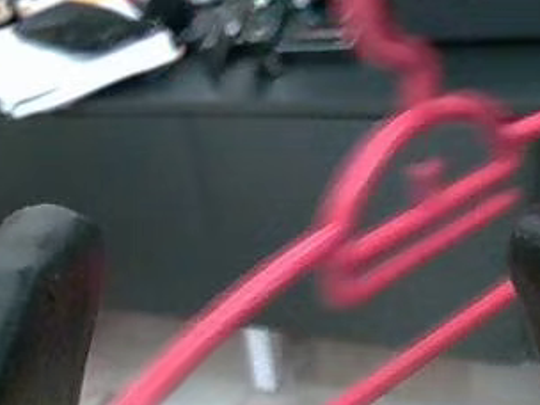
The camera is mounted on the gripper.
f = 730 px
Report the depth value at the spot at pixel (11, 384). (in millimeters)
64 mm

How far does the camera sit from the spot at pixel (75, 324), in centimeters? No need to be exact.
9 cm

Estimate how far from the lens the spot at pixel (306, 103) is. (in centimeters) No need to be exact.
78 cm

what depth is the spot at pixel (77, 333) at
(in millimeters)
88 mm

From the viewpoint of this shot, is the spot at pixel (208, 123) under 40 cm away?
No

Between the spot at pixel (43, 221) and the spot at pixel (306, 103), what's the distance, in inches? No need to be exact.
28 in

